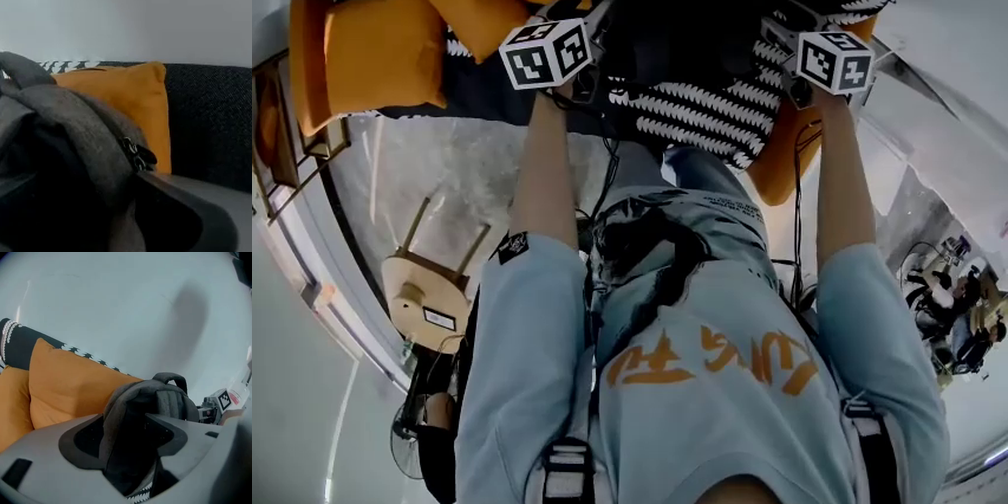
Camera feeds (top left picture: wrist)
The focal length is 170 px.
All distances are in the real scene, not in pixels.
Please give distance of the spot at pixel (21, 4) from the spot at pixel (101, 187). 47.4 cm.
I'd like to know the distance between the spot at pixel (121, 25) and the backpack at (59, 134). 22.6 cm.
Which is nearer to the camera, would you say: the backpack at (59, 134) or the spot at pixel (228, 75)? The backpack at (59, 134).
